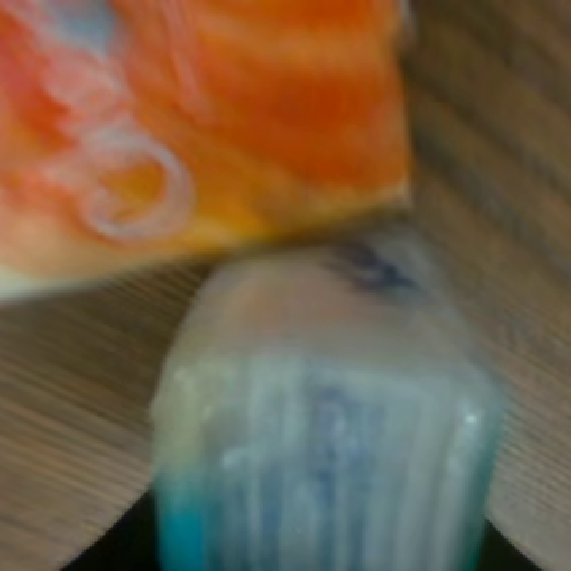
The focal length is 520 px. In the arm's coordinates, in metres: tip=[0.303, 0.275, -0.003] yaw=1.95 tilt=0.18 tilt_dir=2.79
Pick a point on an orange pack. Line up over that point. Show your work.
Orange pack: pixel (49, 143)
Spot straight below the gripper: (291, 451)
Gap right in the picture ~ -0.031 m
Gap up in the picture ~ 0.058 m
Picture right, in the arm's axes = (cos(yaw), sin(yaw)) = (cos(1.95), sin(1.95)) = (-0.370, 0.929)
Picture up, in the arm's axes = (-sin(yaw), cos(yaw)) = (-0.929, -0.370)
Move = gap right * picture right + gap up * picture up = -0.031 * (-0.370, 0.929) + 0.058 * (-0.929, -0.370) = (-0.042, -0.050) m
Goal = tip + move = (0.303, 0.275) + (-0.042, -0.050) = (0.261, 0.225) m
Length of the move = sqrt((-0.042)**2 + (-0.050)**2) = 0.065 m
Lined up before the move (within 0.02 m)? 0.065 >= 0.02, so no
